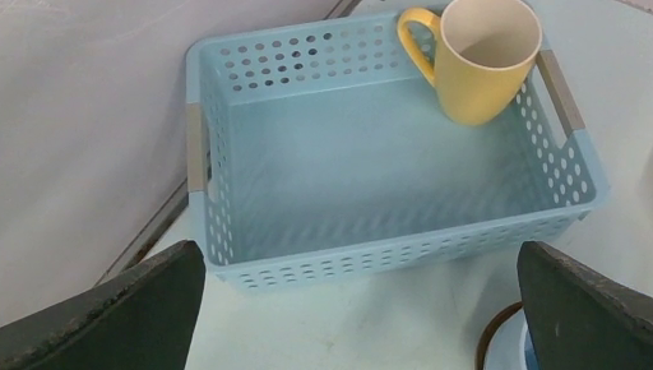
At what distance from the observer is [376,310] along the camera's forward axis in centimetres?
43.3

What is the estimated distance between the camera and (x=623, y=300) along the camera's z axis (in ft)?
0.32

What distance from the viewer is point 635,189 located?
464 millimetres

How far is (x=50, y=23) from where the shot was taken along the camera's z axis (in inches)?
13.92

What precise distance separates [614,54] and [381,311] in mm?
355

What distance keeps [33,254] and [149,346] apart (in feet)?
1.20

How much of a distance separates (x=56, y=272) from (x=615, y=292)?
457mm

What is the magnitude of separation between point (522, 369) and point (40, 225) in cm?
35.5

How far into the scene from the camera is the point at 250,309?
1.448 ft

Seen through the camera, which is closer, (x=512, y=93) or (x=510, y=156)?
(x=512, y=93)

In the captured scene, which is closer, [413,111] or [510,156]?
[510,156]

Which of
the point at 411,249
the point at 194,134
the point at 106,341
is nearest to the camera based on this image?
the point at 106,341

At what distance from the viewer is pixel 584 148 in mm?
392

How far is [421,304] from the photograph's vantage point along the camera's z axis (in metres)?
0.43

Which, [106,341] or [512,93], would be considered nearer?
[106,341]

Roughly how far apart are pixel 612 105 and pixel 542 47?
123mm

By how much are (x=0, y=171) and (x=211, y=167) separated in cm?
13.8

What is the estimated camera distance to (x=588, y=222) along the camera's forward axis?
45.3 centimetres

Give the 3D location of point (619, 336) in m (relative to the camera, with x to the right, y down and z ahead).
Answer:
(0.049, 0.025, 0.088)

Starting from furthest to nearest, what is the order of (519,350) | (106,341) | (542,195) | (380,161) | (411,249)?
(380,161), (542,195), (411,249), (519,350), (106,341)

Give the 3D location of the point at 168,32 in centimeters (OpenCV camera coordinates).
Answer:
(-12.3, -12.0, 44.2)

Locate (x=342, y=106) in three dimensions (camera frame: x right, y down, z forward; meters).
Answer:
(0.016, -0.075, 0.525)

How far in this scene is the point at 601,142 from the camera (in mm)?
489
